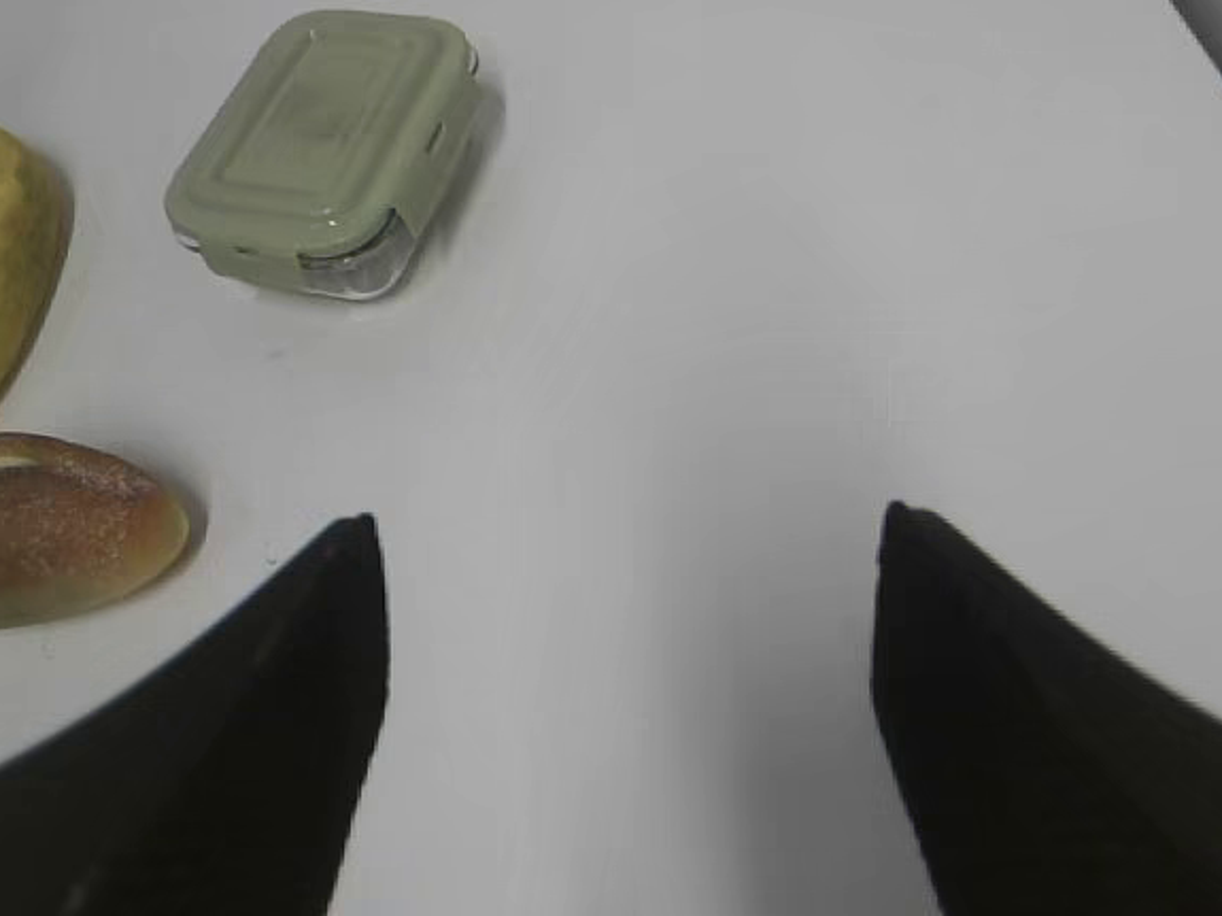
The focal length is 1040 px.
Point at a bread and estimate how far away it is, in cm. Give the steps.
Location: (64, 528)
Edge pixels: (71, 445), (71, 613)
Apparent size = 613 − 445 = 168 px
Physical size ≈ 5.8 cm
Distance = focal length × physical size / apparent size = 1040 × 5.8 / 168 = 35.9 cm
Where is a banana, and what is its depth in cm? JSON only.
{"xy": [11, 213], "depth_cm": 46.6}
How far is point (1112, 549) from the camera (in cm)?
35.5
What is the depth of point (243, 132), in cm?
44.6
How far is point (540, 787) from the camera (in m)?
0.334
